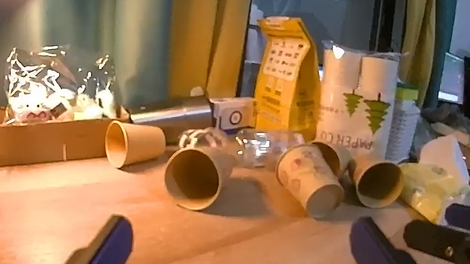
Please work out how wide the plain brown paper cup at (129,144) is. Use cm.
5.7 centimetres

